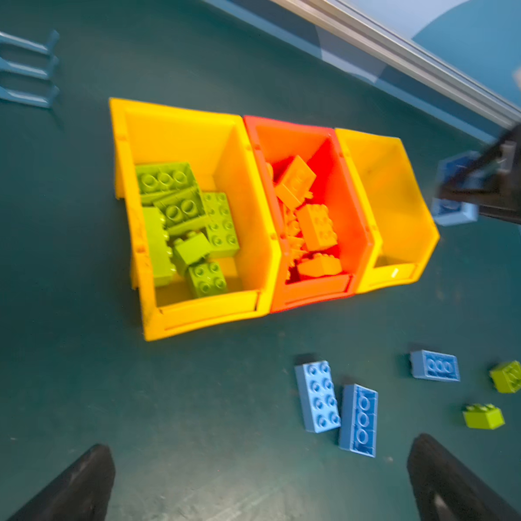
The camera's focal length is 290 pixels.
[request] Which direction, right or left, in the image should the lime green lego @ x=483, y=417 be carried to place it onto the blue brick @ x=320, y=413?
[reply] Left.
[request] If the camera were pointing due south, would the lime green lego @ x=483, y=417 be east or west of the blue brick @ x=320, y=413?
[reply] West.
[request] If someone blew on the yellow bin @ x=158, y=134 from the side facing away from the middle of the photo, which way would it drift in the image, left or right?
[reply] Right.
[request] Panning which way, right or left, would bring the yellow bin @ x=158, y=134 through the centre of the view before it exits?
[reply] Left.
